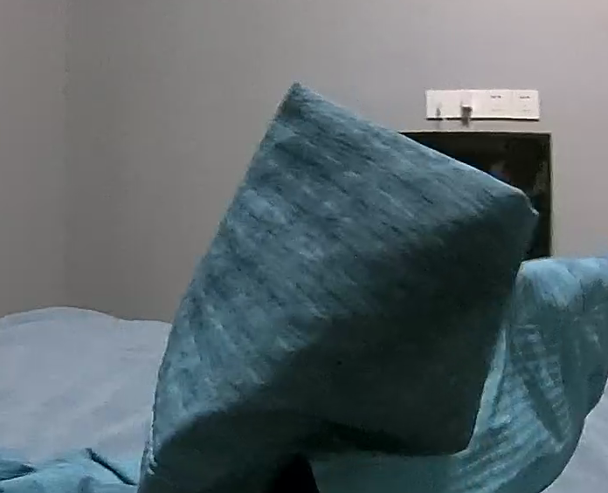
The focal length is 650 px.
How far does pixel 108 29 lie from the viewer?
2.502m

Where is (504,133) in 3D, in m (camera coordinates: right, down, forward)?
(0.544, -0.316, 1.703)

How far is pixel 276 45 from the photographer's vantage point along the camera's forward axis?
219.3cm

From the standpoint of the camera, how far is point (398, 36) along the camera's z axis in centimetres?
201.5

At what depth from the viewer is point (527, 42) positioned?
1.843m

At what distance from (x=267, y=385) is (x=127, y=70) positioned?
8.489 ft

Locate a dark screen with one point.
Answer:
[514,181]

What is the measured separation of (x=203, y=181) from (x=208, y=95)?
318 mm

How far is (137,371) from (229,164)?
1462mm

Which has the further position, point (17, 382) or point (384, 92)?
point (384, 92)

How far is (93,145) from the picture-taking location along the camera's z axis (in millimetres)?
2530

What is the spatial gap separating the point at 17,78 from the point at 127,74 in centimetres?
45.1

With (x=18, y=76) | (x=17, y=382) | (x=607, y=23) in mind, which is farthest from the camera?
(x=18, y=76)

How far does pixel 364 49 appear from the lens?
2.062 meters

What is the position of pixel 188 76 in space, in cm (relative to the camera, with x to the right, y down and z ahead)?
(-42.1, -63.8, 234.3)

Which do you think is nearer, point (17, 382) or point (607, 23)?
point (17, 382)

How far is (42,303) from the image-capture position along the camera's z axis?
2.472m

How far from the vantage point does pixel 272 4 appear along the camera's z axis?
7.211 ft
